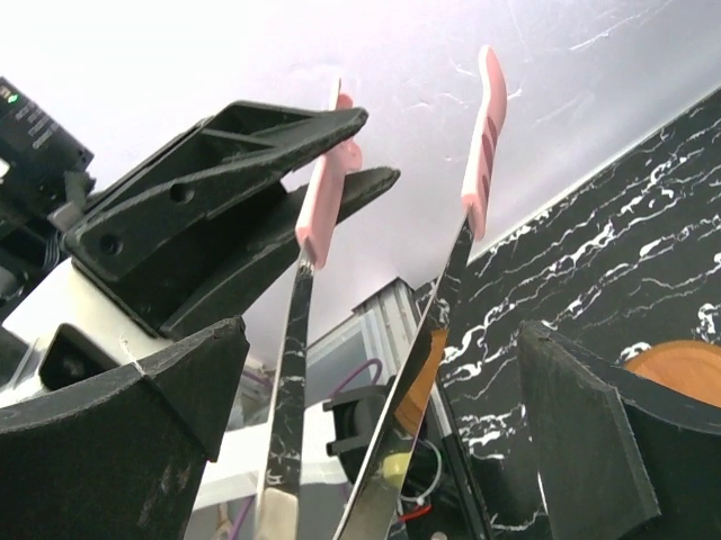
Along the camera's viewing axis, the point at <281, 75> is 55.5 cm out.
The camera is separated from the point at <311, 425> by 45.6 cm.
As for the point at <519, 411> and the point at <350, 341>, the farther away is the point at <350, 341>.
